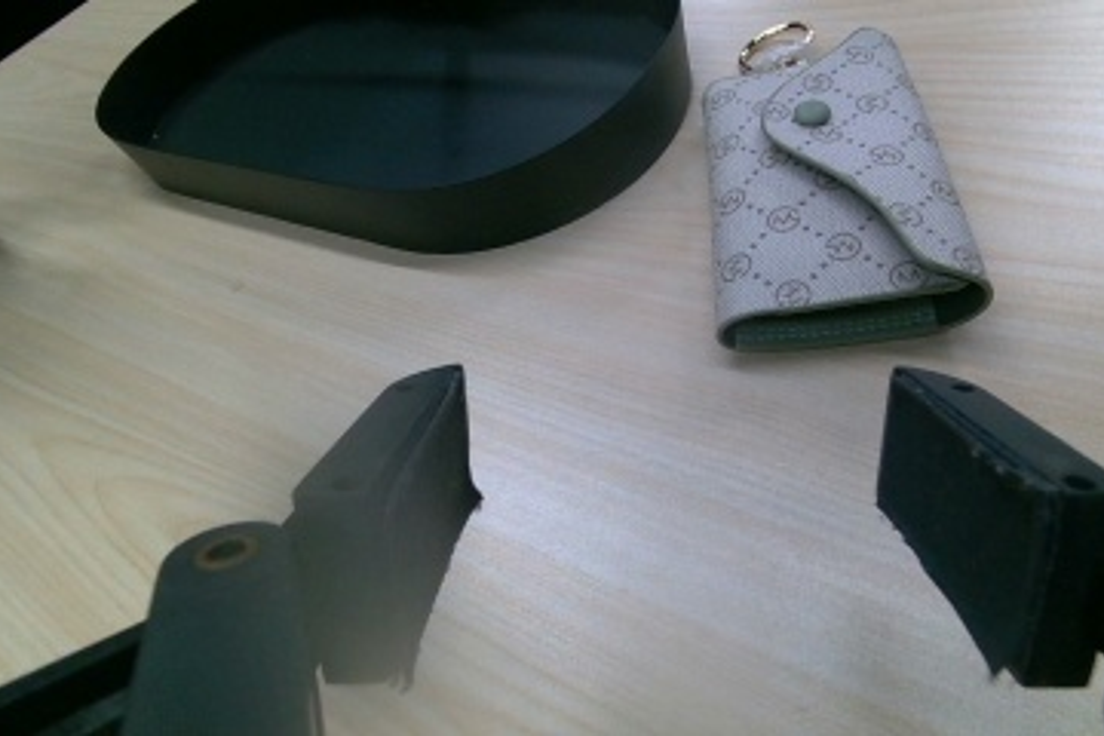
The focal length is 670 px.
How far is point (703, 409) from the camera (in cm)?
17.3
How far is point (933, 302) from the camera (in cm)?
16.6
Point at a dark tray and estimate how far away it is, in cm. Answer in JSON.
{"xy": [418, 127], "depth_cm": 28.1}
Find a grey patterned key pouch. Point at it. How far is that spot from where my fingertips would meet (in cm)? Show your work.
Where the fingertips would meet: at (668, 406), depth ≈ 11.2 cm
Grey patterned key pouch: at (847, 262), depth ≈ 16.4 cm
Forward = object depth - fingertip depth = 16.4 - 11.2 = 5.2 cm
Right of the fingertips ≈ 4.9 cm
Down from the fingertips ≈ -3.2 cm
Straight-line distance = sqrt(forward^2 + right^2 + down^2) = sqrt(5.2^2 + 4.9^2 + (-3.2)^2) = 7.8 cm
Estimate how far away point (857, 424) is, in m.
0.16
